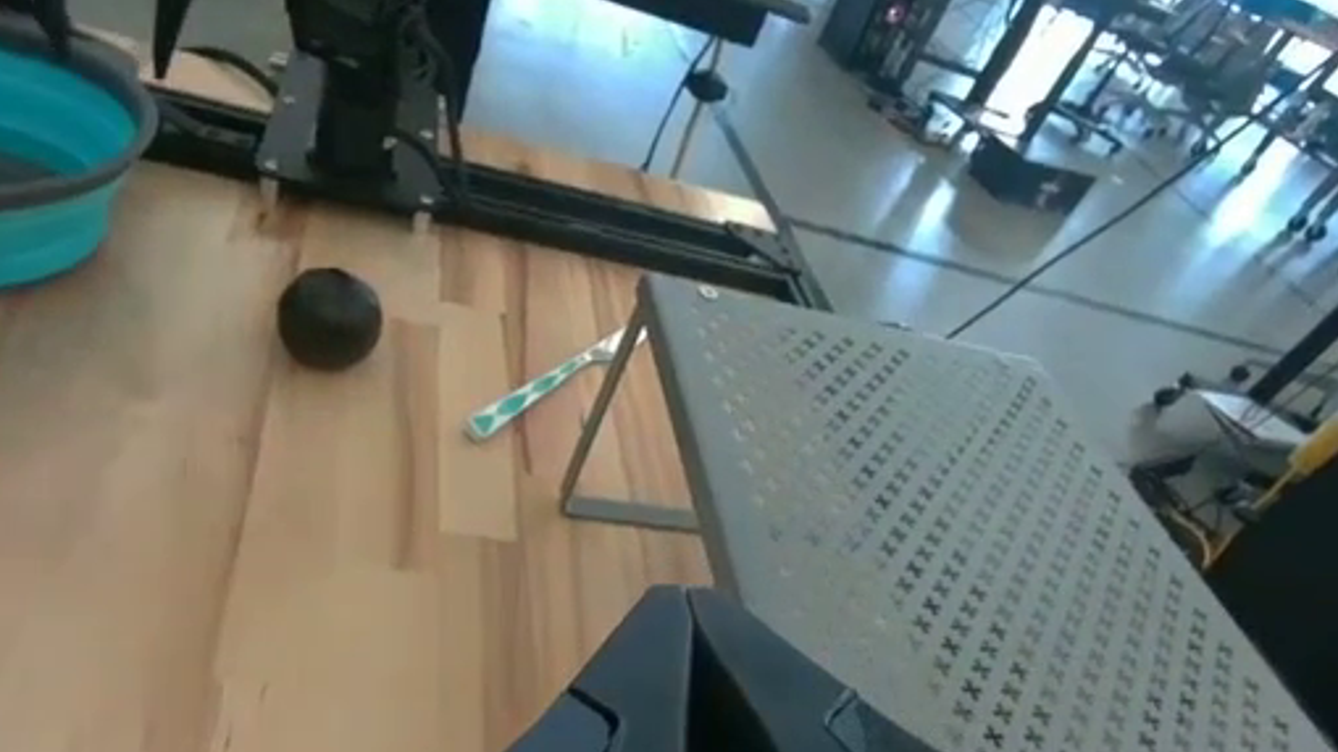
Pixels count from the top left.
Q: Measure the width of the dark purple ball located at x=327, y=301 from the image. Answer in cm. Tell me briefly.
A: Looks like 5.5 centimeters.
